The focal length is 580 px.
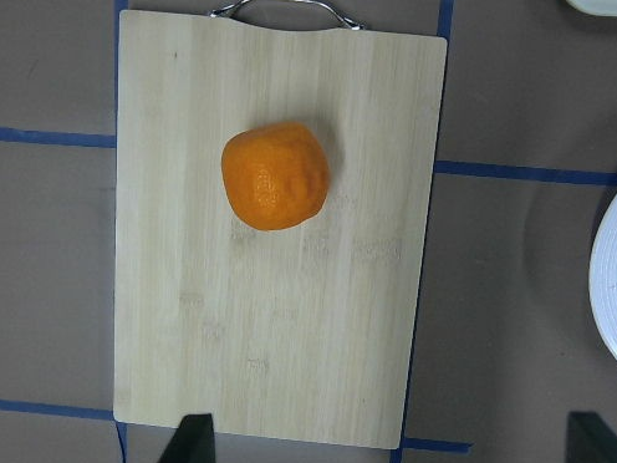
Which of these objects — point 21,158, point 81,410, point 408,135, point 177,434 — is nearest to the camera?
point 177,434

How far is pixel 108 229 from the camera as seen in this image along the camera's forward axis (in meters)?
0.479

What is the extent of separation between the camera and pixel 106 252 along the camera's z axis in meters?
0.483

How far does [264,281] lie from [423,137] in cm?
17.1

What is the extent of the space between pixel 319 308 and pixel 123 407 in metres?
0.191

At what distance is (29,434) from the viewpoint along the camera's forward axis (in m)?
0.528

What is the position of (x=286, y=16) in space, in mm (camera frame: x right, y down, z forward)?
(-16, -160, 428)

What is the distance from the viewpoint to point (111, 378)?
0.508 m

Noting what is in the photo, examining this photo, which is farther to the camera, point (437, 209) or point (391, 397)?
point (391, 397)

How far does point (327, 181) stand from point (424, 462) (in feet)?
0.879

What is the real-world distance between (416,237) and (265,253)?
0.121m

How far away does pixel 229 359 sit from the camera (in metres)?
0.486

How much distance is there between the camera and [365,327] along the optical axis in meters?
0.471

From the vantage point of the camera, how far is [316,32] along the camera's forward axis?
42.4cm

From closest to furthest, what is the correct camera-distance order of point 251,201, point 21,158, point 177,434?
1. point 177,434
2. point 251,201
3. point 21,158

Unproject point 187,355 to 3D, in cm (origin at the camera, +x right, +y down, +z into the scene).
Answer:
(-10.1, 10.3, 48.9)

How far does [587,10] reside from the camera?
0.399 metres

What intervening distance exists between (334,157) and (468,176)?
106 mm

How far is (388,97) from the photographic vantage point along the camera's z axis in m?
0.430

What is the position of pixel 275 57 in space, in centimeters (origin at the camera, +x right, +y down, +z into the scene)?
(-2.5, -13.0, 43.1)

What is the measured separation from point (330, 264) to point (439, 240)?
0.294ft

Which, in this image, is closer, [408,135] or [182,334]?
[408,135]
